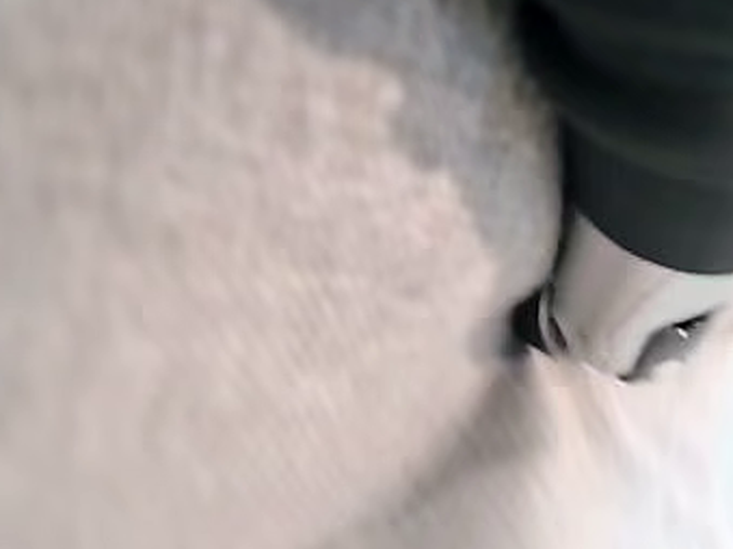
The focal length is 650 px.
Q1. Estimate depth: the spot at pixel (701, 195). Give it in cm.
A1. 7 centimetres

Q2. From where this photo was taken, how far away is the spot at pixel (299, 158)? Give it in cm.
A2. 7 centimetres

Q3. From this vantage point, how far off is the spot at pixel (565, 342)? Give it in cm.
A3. 9 centimetres

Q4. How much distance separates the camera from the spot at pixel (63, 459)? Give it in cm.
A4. 7 centimetres

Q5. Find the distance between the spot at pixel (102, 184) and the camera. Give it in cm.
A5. 7 centimetres

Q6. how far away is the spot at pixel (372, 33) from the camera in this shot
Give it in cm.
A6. 7 centimetres

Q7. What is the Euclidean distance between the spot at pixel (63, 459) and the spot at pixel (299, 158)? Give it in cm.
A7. 4 centimetres

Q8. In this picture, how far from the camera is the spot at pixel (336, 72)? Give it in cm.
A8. 7 centimetres

